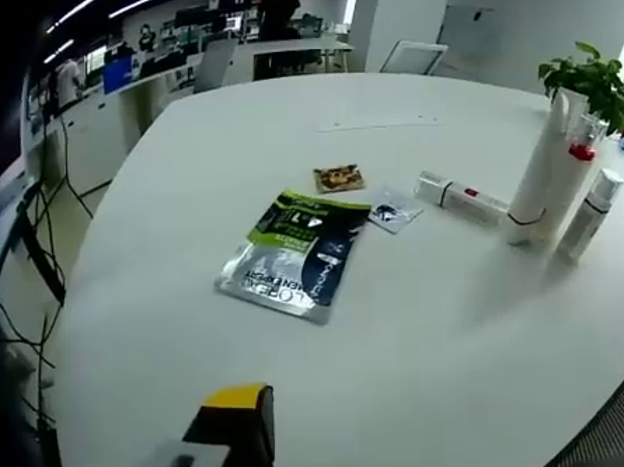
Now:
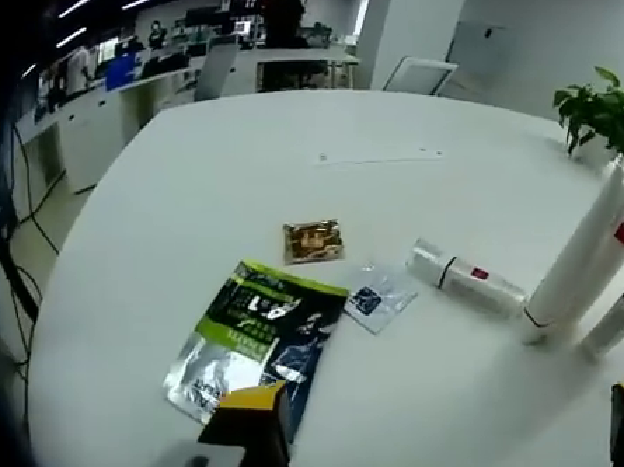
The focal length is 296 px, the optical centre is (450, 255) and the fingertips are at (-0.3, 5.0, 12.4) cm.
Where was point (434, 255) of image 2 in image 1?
[435, 182]
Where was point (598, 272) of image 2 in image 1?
[560, 183]
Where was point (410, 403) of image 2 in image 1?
[422, 277]
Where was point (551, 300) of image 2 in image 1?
[526, 203]
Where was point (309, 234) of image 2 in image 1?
[335, 174]
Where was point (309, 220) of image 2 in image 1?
[334, 166]
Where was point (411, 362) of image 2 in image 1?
[422, 251]
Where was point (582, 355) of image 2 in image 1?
[559, 256]
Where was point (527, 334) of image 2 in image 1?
[512, 235]
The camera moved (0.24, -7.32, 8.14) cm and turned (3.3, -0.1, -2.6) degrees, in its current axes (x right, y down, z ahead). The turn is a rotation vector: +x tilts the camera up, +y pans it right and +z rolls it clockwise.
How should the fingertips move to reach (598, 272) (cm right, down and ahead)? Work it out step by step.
Match in image 1: (560, 183)
Lens distortion: too large to triangulate
Depth by eye ≈ 24.0 cm
Right of the camera ≈ 13.1 cm
Down from the camera ≈ 1.6 cm
Offset = (right, down, depth) - fingertips = (13.1, 1.6, 24.0) - (-0.3, 5.0, 12.4) = (13.4, -3.4, 11.6) cm
Between the fingers? no
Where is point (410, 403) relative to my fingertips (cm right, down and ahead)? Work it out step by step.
Match in image 1: (422, 277)
Lens distortion: too large to triangulate
Depth by eye ≈ 19.8 cm
Right of the camera ≈ -3.0 cm
Down from the camera ≈ 10.9 cm
Offset = (right, down, depth) - fingertips = (-3.0, 10.9, 19.8) - (-0.3, 5.0, 12.4) = (-2.7, 5.9, 7.4) cm
Between the fingers? no
